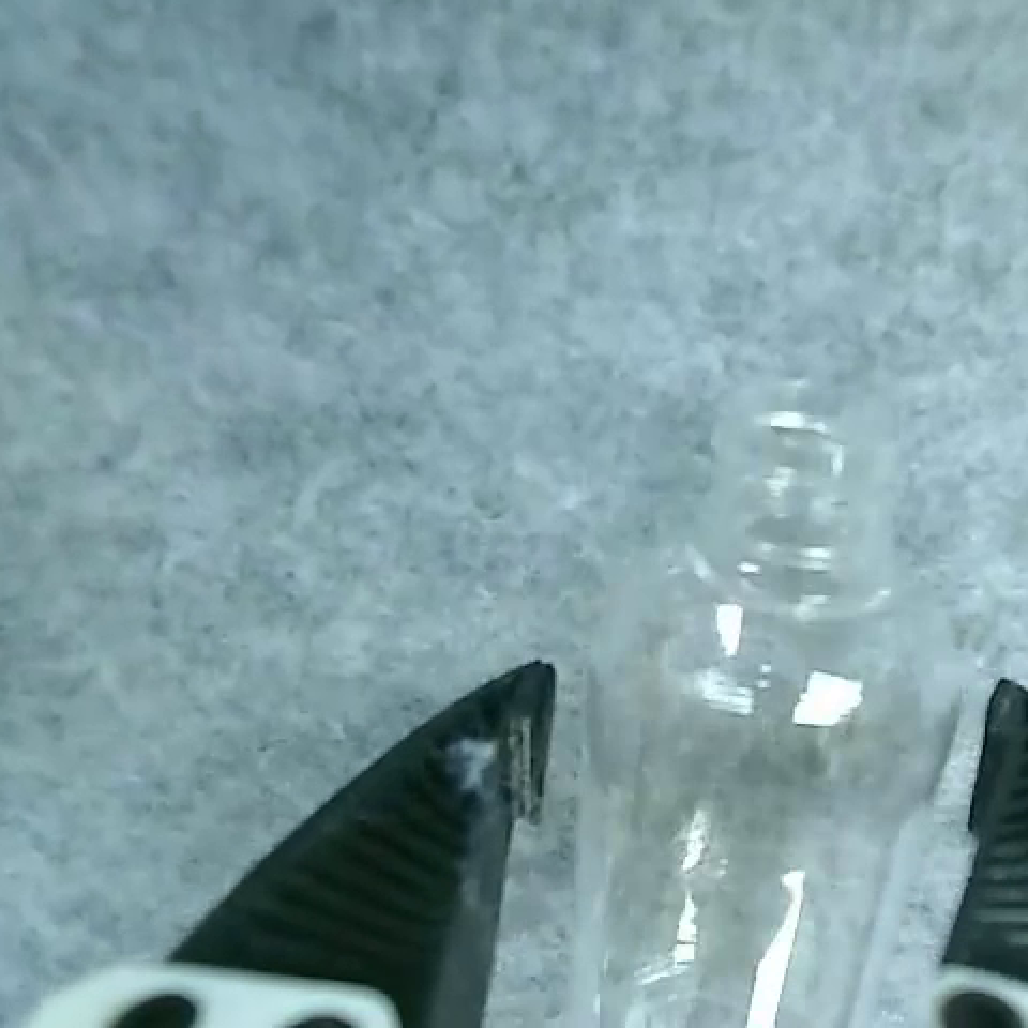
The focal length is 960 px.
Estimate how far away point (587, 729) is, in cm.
13.4
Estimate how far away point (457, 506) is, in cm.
12.4
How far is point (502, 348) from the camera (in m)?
0.113
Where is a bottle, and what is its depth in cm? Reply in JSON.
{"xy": [776, 690], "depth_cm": 12.7}
